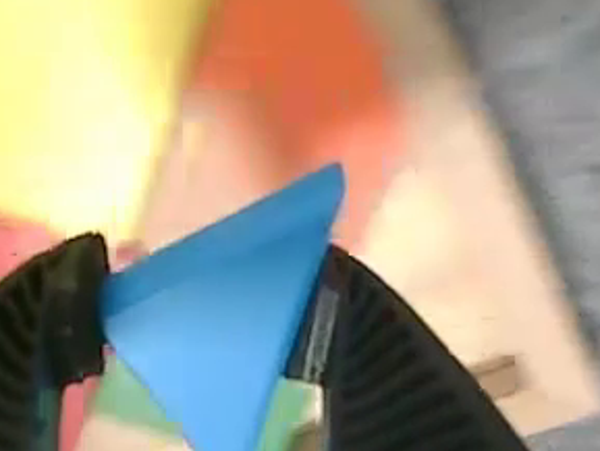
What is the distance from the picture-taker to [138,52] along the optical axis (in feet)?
0.502

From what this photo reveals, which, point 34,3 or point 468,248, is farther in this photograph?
point 468,248

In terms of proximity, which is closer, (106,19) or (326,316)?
(326,316)

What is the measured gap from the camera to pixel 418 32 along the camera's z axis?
0.151m

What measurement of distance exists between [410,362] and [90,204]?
0.081 m

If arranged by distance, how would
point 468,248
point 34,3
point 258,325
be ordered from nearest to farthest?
point 258,325 → point 34,3 → point 468,248

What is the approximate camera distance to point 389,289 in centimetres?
11.7

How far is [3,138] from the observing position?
0.162 m

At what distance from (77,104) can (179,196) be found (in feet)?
0.079

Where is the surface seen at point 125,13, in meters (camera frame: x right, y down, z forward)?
(-0.028, -0.034, 0.150)

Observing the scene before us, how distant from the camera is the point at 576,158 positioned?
0.540 ft

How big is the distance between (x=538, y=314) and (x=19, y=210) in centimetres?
9.5

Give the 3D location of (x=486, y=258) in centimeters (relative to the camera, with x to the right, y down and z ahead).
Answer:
(3.2, 0.5, 17.1)

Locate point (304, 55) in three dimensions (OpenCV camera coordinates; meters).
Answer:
(0.001, -0.028, 0.153)

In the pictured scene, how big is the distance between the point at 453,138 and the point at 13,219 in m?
0.080

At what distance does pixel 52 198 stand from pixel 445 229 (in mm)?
70

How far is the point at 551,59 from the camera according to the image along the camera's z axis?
156 millimetres

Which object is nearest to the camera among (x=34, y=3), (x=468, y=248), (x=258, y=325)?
(x=258, y=325)

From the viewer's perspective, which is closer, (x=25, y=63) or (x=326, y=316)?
(x=326, y=316)

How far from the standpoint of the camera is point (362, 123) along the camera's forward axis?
0.520 ft

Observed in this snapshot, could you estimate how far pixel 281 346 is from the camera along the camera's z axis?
11.4 centimetres

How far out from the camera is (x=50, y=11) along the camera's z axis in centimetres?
15.0

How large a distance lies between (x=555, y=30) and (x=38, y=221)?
0.095m
